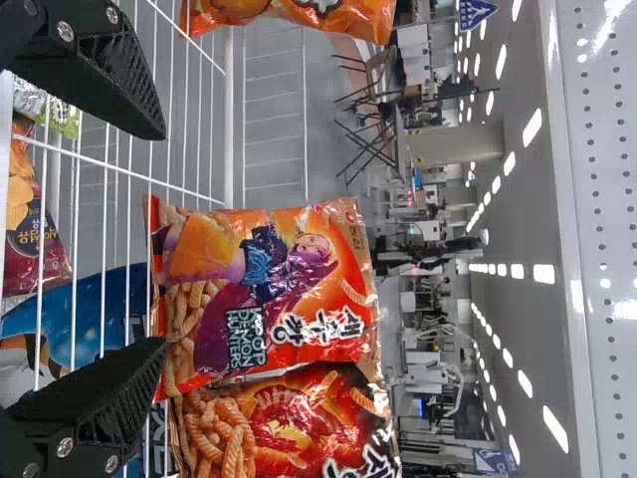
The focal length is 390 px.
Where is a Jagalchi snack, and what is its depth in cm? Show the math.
Position in the image: (264, 291)
Endpoints: (156, 296), (373, 286)
Apparent span = √((373 − 156)² + (296 − 286)²) = 217 px
Actual span ≈ 20.3 cm
Depth = focal length × actual span / apparent span = 390 × 20.3 / 217 = 36.5 cm
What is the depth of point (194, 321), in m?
0.325
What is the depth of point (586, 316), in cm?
34.9
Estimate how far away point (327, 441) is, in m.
0.350
